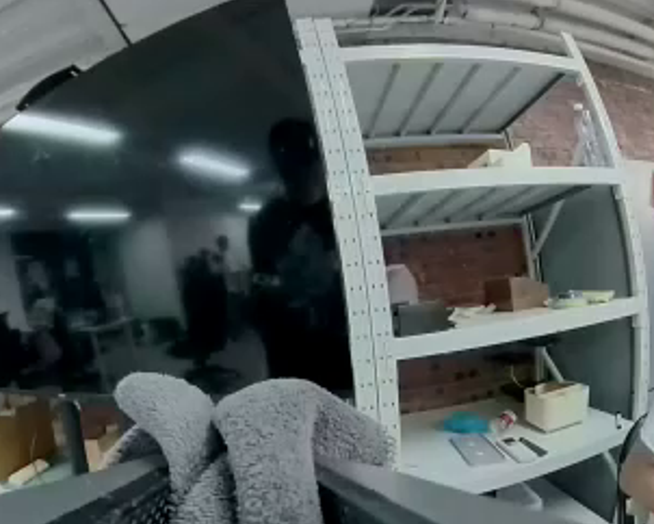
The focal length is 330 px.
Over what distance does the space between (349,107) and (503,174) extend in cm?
48.9

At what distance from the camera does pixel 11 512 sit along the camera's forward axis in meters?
0.036

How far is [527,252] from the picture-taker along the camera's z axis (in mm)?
1678

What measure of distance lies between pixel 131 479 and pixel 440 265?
5.464 feet

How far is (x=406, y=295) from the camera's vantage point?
1.242 meters

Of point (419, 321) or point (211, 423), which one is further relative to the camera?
point (419, 321)

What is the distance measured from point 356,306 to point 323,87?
62.7 cm

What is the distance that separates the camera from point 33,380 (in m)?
0.564

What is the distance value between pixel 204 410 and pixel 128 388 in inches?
1.03

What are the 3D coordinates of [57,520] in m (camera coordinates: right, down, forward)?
(-0.052, 0.053, 0.040)

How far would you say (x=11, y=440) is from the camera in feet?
2.483

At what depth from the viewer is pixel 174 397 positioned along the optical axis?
8.8cm

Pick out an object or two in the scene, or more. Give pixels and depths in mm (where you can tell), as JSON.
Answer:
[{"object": "TV screen", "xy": [174, 237]}, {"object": "grey cloth", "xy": [226, 505], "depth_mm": 74}]

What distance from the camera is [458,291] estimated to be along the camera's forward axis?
161.6 centimetres

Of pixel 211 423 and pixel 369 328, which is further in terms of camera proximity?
pixel 369 328

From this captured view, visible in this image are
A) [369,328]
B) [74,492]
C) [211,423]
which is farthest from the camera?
[369,328]

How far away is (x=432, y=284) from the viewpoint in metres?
1.598

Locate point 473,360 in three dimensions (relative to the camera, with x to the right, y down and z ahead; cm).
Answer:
(72.8, 46.4, 156.5)
